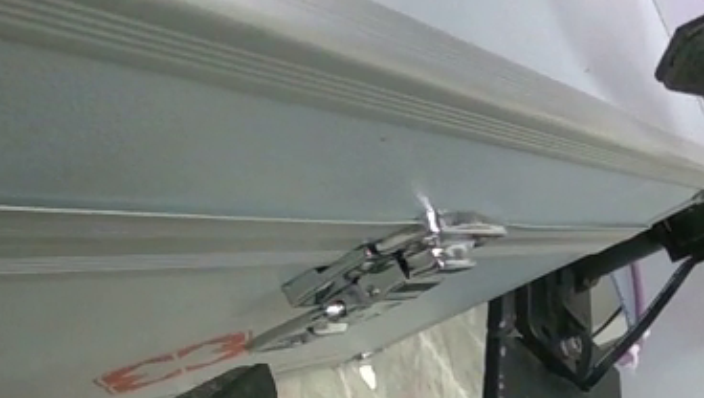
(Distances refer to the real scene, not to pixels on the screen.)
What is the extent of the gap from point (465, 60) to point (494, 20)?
0.076 feet

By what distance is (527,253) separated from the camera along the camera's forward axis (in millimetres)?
217

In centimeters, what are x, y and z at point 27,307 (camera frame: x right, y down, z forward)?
(-4.4, 1.5, 12.4)

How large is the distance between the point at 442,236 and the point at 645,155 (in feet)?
0.192

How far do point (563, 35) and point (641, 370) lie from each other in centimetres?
45.1

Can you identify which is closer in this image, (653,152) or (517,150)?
(517,150)

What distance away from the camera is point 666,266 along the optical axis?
65.7 cm

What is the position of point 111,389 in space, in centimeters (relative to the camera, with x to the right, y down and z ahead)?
(-5.2, 4.3, 19.5)

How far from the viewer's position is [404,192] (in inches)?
5.12

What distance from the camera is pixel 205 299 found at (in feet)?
0.493

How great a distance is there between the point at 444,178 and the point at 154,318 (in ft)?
0.192

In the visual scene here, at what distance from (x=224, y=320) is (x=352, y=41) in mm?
92

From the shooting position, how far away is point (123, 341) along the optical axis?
159 mm

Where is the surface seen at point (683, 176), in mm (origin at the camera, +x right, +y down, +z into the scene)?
(86, -7, 205)

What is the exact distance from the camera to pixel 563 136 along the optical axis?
0.137m

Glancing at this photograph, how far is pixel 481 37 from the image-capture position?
12.2cm

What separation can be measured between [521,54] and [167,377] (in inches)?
4.68

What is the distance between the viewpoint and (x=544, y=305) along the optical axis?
0.448m

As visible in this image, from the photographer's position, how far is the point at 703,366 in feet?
2.183
